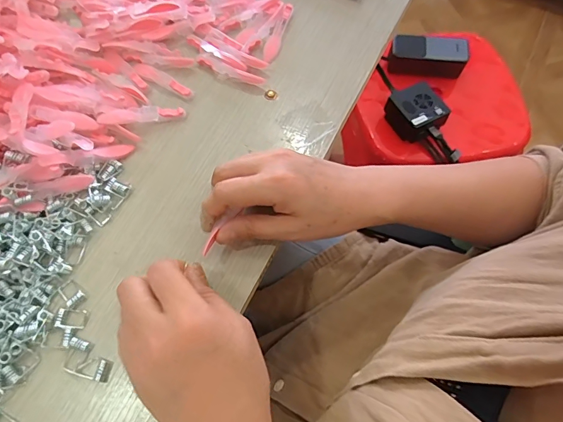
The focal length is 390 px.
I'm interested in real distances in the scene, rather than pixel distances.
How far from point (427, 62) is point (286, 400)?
0.60 meters

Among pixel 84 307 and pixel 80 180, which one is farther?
pixel 80 180

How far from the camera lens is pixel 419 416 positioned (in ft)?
0.64

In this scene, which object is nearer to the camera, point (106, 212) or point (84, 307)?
point (84, 307)

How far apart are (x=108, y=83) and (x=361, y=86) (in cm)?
24.7

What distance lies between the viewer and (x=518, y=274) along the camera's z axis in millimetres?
230

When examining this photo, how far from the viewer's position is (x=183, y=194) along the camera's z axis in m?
0.33

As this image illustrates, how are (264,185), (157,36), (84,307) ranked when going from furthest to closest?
(157,36) > (84,307) > (264,185)

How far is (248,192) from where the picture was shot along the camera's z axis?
10.54 inches

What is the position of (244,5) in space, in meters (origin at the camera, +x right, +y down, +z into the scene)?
(-0.040, -0.221, 0.411)

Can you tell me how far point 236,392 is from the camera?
0.22 meters

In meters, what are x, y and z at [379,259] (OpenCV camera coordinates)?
(0.098, 0.049, 0.407)

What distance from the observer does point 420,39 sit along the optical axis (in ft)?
2.24

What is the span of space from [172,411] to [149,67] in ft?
1.03

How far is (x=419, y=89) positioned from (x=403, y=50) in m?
0.09

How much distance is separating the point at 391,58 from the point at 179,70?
45.7 cm

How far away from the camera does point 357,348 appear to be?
1.132ft

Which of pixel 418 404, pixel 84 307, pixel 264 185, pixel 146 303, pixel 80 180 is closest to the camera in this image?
pixel 418 404

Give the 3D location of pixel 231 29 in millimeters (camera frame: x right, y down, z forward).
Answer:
(-54, -192, 403)

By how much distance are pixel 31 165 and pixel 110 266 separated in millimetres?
106

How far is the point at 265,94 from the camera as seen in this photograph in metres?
0.37

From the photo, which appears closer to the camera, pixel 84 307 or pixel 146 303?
pixel 146 303

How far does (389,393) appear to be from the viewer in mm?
214
